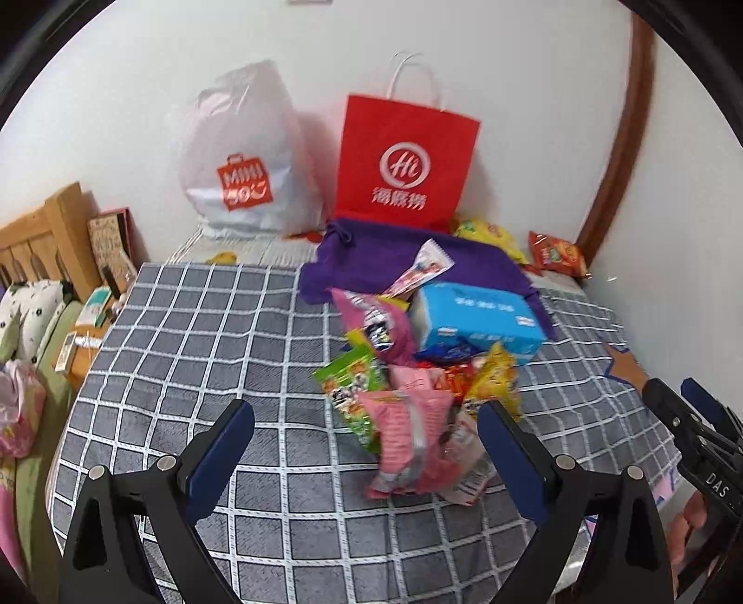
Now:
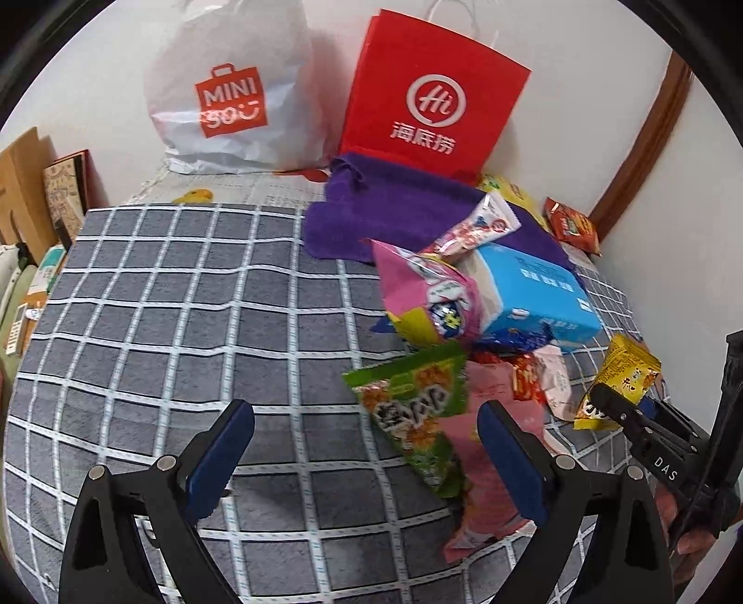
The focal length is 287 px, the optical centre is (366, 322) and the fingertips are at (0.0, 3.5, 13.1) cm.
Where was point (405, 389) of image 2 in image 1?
[345, 378]
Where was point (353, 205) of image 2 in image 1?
[333, 264]
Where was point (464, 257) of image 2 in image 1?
[414, 294]
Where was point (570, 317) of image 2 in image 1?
[505, 331]
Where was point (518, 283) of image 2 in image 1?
[450, 308]
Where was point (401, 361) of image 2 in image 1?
[342, 361]
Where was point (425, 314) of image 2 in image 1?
[362, 334]
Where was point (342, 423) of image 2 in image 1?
[312, 404]
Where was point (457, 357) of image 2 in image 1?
[370, 355]
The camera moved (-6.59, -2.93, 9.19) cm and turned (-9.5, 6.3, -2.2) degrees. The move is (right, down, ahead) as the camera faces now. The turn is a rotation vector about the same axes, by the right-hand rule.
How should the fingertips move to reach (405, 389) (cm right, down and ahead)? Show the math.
In image 1: (345, 378)
Lens distortion: small
Without the rotation = (345, 378) rotated by (9.5, -6.3, 2.2) degrees = (312, 329)
Shift in x = 312 − 405 = -93 px
Pixels from centre = 312 − 366 = -54 px
Depth = (focal length × move right − pixels from centre × move ahead) ÷ shift = (287 × (-6.59) − (-54) × 9.19) ÷ (-93) = (-1891.33 − (-496.26)) ÷ (-93) = -1395.07 ÷ (-93) = 15.0 cm
Right of the camera = (x − centre x) × depth ÷ focal length = (405 − 366) × 15.0 ÷ 287 = 2.0 cm
Down from the camera = (y − centre y) × depth ÷ focal length = (389 − 322) × 15.0 ÷ 287 = 3.5 cm
From the fingertips = (right, down, depth) − fingertips = (2.0, 3.5, 15.0) − (0.0, 3.5, 13.1) = (2.0, 0.0, 1.9) cm
Is that point where the fingertips would close? no
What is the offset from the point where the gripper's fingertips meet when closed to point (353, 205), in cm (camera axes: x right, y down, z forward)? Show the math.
In image 1: (333, 264)
Lens distortion: small
Without the rotation = (333, 264) rotated by (9.5, -6.3, 2.2) degrees = (301, 209)
Shift in x = 301 − 353 = -52 px
Pixels from centre = 301 − 366 = -65 px
Depth = (focal length × move right − pixels from centre × move ahead) ÷ shift = (287 × (-6.59) − (-65) × 9.19) ÷ (-52) = (-1891.33 − (-597.35)) ÷ (-52) = -1293.98 ÷ (-52) = 24.9 cm
Right of the camera ≈ -1.1 cm
Down from the camera ≈ -10.8 cm
From the fingertips = (right, down, depth) − fingertips = (-1.1, -10.8, 24.9) − (0.0, 3.5, 13.1) = (-1.1, -14.3, 11.8) cm
Is that point where the fingertips would close? no
